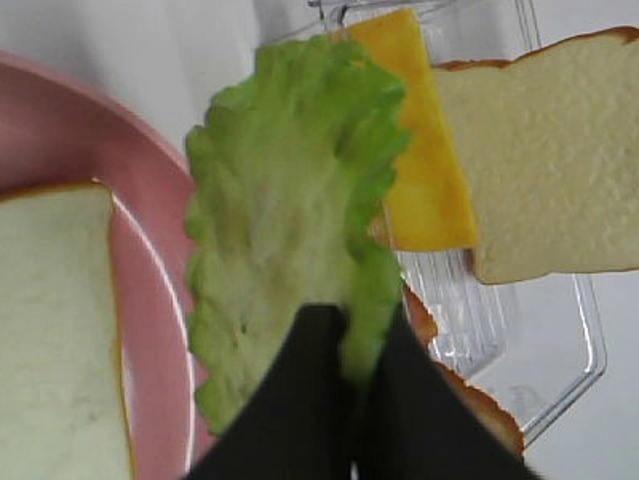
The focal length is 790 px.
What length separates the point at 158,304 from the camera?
25.6 centimetres

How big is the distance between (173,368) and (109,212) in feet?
0.19

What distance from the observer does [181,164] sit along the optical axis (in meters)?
0.24

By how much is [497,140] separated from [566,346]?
112 millimetres

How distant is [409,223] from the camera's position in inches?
10.47

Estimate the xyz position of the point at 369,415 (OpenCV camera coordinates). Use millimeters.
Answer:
(6, 20, 96)

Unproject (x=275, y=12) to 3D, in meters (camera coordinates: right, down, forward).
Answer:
(-0.018, -0.092, 0.310)

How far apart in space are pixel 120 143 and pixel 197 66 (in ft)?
0.21

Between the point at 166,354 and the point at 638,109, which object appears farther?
the point at 638,109

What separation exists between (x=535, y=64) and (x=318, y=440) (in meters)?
0.28

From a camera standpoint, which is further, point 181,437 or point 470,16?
point 470,16

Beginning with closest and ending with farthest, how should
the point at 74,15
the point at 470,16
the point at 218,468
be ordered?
the point at 218,468
the point at 74,15
the point at 470,16

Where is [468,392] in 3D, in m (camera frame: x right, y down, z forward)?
(0.049, 0.050, 0.266)

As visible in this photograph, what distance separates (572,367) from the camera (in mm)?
383

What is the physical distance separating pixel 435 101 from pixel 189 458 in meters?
0.14

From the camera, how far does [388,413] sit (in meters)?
0.09

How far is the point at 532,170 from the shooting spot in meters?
0.35

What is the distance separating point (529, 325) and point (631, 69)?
0.16m

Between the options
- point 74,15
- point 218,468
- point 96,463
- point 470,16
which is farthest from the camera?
point 470,16

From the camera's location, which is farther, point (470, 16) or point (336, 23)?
point (470, 16)

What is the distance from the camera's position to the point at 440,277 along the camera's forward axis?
0.37 meters

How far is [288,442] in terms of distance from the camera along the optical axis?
83 millimetres

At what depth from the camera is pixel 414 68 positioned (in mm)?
247
